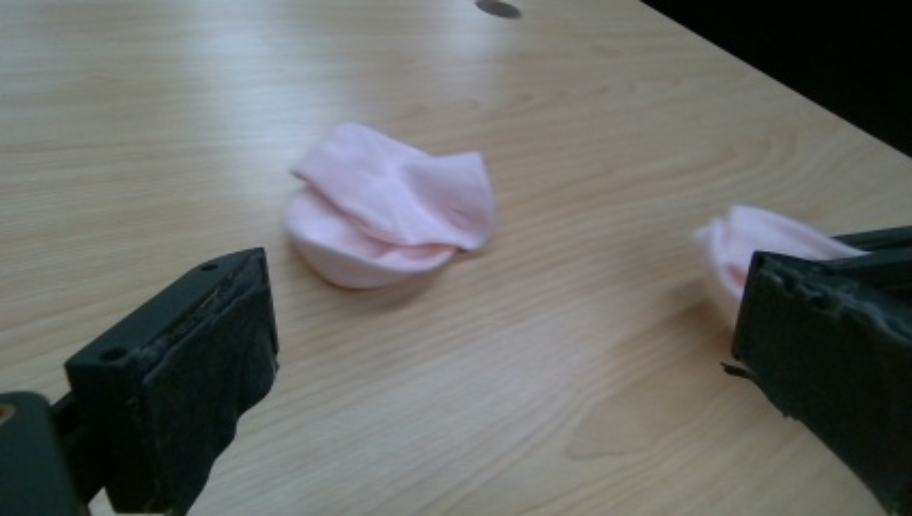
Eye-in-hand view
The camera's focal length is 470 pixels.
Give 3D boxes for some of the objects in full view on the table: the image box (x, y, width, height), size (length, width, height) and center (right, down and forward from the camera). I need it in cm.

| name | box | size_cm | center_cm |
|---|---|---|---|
| pink cloth | [286, 125, 209, 163] | [8.8, 8.7, 2.8] | [-3.7, -2.9, 21.6] |

